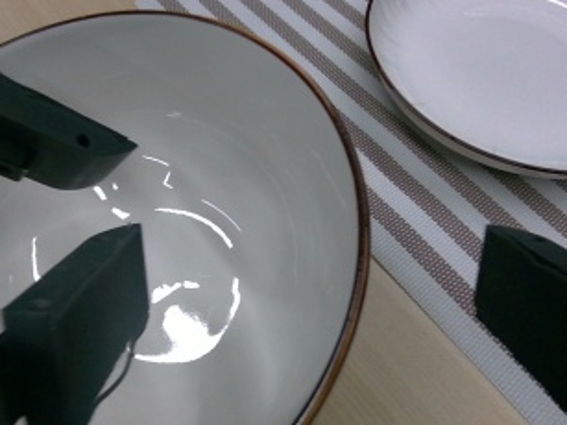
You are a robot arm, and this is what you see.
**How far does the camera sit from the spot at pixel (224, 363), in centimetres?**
That's 16.5 cm.

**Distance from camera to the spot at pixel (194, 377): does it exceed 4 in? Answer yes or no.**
Yes

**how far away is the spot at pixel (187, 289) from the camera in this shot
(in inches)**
Depth: 6.7 in.

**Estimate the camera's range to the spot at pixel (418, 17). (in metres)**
0.261 m from the camera.

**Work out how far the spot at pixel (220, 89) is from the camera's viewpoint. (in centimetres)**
Looks like 10.9 cm.

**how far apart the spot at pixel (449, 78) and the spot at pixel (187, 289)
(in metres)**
Roughly 0.195 m.

